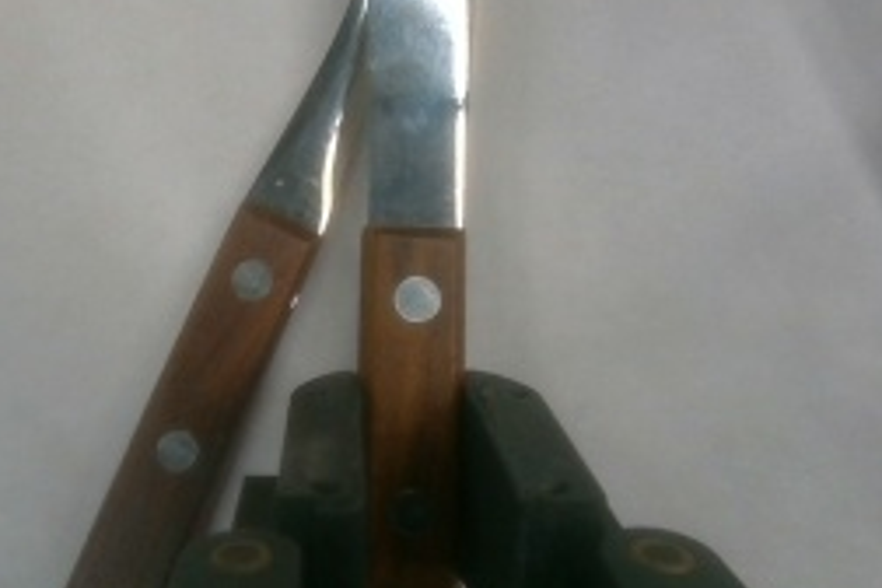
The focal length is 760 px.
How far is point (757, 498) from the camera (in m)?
0.125
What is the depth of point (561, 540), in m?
0.069
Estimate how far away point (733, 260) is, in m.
0.124
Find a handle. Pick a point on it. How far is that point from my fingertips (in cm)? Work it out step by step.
Where the fingertips would meet: pixel (402, 426), depth ≈ 11.2 cm
Handle: pixel (176, 460), depth ≈ 11.0 cm
Ahead = object depth − fingertip depth = 11.0 − 11.2 = -0.2 cm
Right of the fingertips ≈ -3.3 cm
Down from the fingertips ≈ 0.5 cm
Distance = √(ahead² + right² + down²) = √((-0.2)² + (-3.3)² + 0.5²) = 3.3 cm
